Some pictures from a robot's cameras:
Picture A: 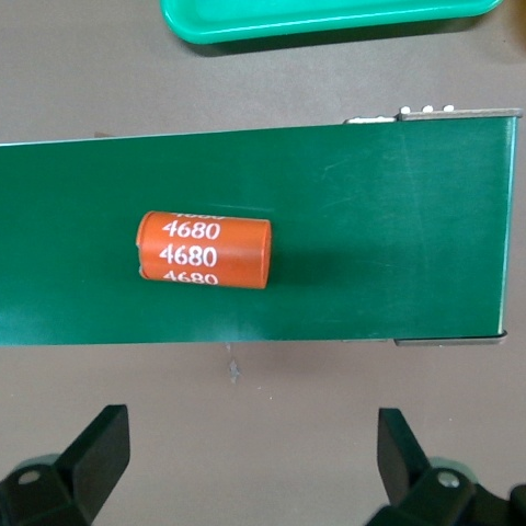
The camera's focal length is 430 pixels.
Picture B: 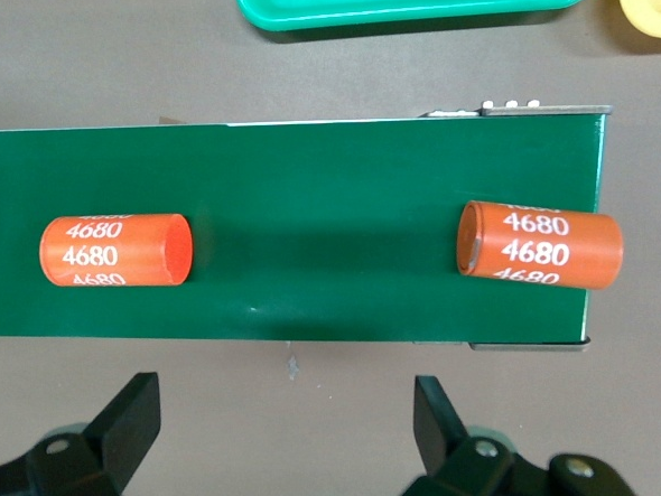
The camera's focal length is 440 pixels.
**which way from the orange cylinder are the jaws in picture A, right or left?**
right

